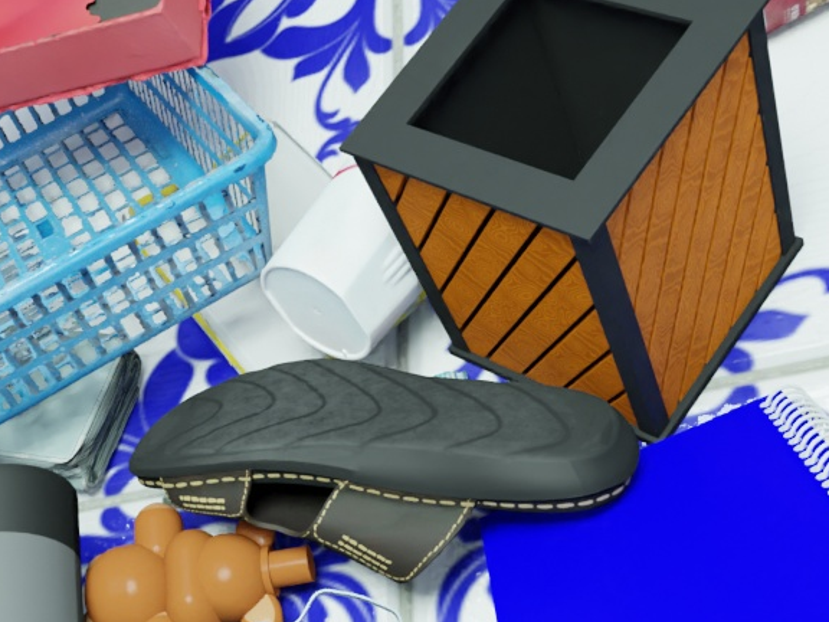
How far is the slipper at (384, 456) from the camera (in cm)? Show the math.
Edge pixels: (137, 444), (615, 498)
Actual size across the line of sight ≈ 24.5 cm
Apparent size = √((615 - 137)² + (498 - 444)²) = 481 px
Focal length ≈ 1320 px
Depth = focal length · actual size / apparent size = 1320 · 24.5 / 481 = 67.2 cm
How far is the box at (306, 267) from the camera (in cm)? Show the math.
Edge pixels: (350, 165), (269, 366)
Actual size across the line of sight ≈ 13.3 cm
Apparent size = √((350 - 269)² + (366 - 165)²) = 217 px
Depth = focal length · actual size / apparent size = 1320 · 13.3 / 217 = 80.9 cm
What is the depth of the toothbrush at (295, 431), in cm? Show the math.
Edge pixels: (147, 431), (433, 420)
Actual size across the line of sight ≈ 16.0 cm
Apparent size = √((433 - 147)² + (431 - 420)²) = 286 px
Depth = focal length · actual size / apparent size = 1320 · 16.0 / 286 = 73.8 cm
